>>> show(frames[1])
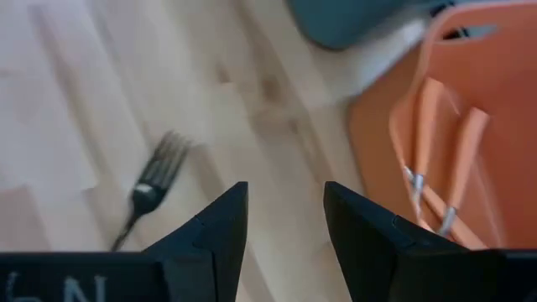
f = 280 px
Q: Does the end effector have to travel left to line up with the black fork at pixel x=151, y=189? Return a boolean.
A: true
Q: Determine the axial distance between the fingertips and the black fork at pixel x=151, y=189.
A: 0.098 m
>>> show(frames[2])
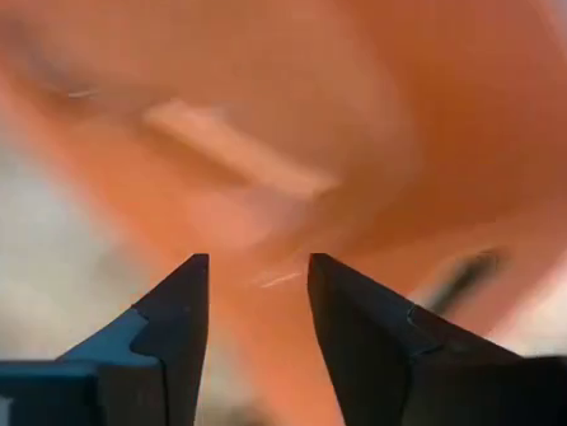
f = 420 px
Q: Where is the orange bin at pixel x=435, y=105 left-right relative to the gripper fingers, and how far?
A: right 0.114 m
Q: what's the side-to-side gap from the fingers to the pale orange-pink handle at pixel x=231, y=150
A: left 0.010 m
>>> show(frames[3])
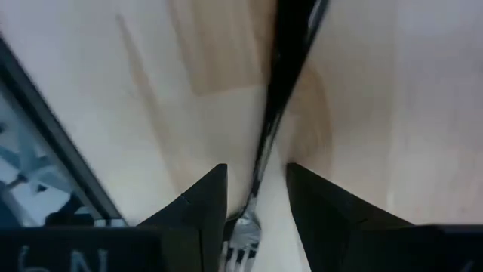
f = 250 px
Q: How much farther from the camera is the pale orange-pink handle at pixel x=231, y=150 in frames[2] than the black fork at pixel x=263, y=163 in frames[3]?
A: 0.143 m
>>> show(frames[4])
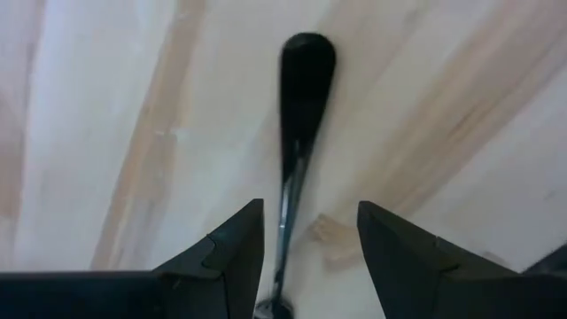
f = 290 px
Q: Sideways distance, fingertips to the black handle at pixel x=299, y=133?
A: left 0.005 m
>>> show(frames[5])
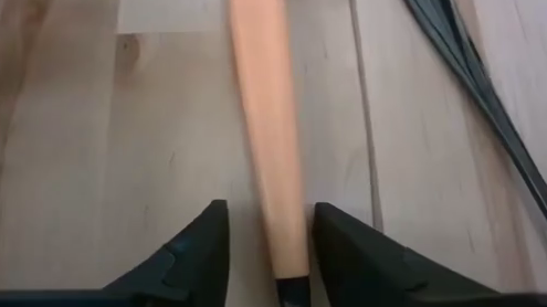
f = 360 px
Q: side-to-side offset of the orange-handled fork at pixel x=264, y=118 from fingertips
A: left 0.003 m
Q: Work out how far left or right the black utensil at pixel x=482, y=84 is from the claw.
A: right 0.071 m
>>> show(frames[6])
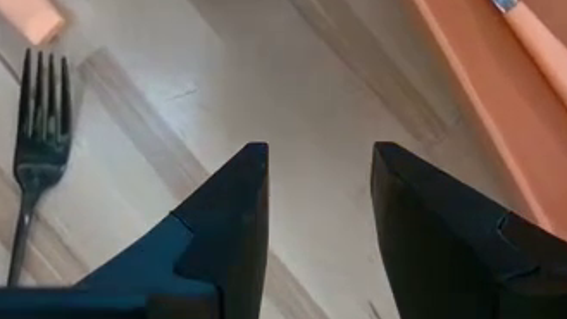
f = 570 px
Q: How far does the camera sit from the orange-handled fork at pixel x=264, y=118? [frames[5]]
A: 0.103 m
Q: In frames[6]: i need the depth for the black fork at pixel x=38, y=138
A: 0.264 m
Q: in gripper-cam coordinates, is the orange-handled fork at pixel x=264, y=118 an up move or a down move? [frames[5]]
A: up
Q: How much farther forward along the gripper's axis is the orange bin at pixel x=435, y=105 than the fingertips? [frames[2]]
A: 0.162 m
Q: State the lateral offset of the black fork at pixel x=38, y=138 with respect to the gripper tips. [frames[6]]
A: left 0.124 m
